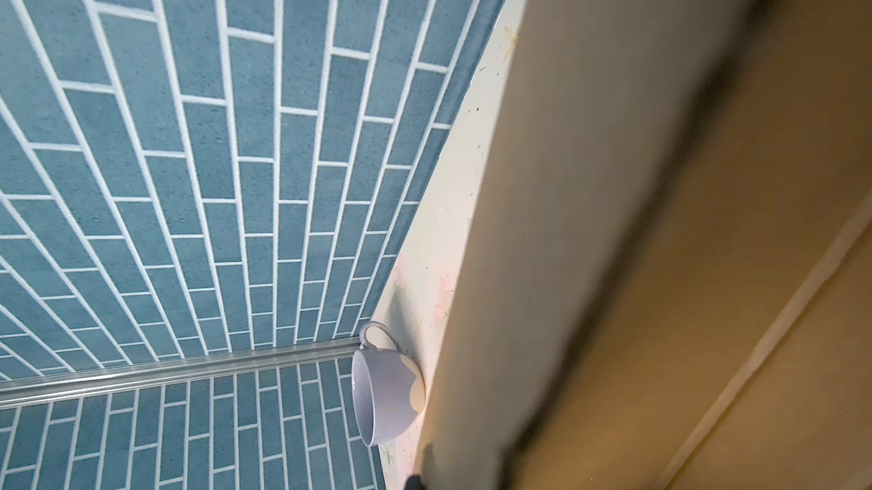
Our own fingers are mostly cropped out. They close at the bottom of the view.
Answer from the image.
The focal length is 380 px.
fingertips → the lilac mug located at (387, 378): 38.1 centimetres
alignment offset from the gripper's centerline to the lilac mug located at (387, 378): left: 4.9 centimetres; down: 22.8 centimetres
